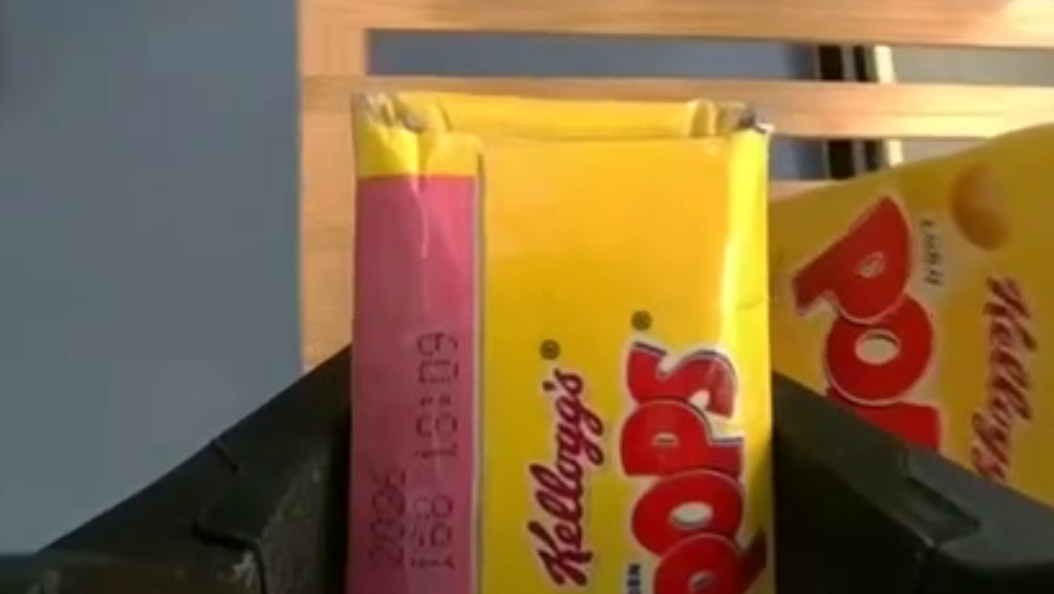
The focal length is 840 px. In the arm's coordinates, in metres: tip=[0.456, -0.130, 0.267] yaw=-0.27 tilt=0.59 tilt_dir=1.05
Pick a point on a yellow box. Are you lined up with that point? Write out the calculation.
Yellow box: at (571, 456)
Going straight down, the gripper lands at: (554, 384)
Gap right in the picture ~ -0.006 m (as if seen from straight overhead; perspective puts the point's pixel right of the landing spot)
Gap up in the picture ~ -0.008 m
Picture right, in the arm's axes = (cos(yaw), sin(yaw)) = (cos(-0.27), sin(-0.27)) = (0.964, -0.267)
Picture up, in the arm's axes = (-sin(yaw), cos(yaw)) = (0.267, 0.964)
Move = gap right * picture right + gap up * picture up = -0.006 * (0.964, -0.267) + (-0.008) * (0.267, 0.964) = (-0.008, -0.006) m
New position = tip + move = (0.456, -0.130) + (-0.008, -0.006) = (0.448, -0.136) m
Length of the move = sqrt((-0.008)**2 + (-0.006)**2) = 0.010 m
Lined up (within 0.02 m)? 0.010 < 0.02, so yes
